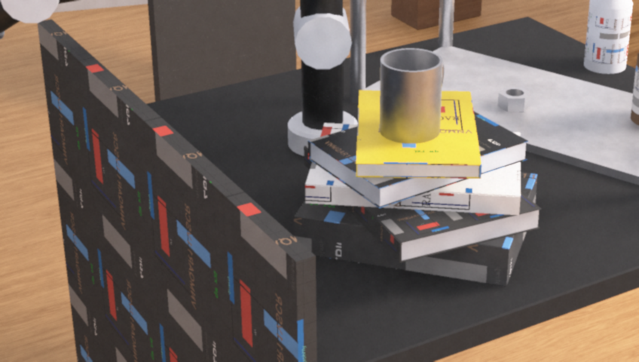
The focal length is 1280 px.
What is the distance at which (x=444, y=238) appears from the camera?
4.409 feet

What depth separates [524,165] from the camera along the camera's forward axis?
1.629 m

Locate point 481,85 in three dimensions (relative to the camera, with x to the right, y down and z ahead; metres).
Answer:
(0.230, -0.136, 1.827)

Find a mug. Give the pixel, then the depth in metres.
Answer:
[411,95], 1.353 metres

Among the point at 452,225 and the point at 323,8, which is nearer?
the point at 452,225

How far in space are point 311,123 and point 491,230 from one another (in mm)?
363

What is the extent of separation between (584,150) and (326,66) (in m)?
0.348

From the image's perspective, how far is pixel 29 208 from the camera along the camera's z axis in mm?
2813

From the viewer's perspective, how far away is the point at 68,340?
2363 millimetres

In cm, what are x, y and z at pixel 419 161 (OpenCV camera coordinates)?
(10.4, -2.0, 134.2)

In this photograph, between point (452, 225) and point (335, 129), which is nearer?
point (452, 225)

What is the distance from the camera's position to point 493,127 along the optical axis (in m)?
1.451

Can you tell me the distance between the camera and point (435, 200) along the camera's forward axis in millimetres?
1372

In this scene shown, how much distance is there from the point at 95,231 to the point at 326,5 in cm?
43.0

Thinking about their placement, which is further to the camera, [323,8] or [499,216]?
[323,8]

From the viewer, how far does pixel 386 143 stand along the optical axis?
54.35 inches

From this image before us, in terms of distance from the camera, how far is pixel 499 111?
5.737ft

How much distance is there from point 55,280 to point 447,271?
133.6cm
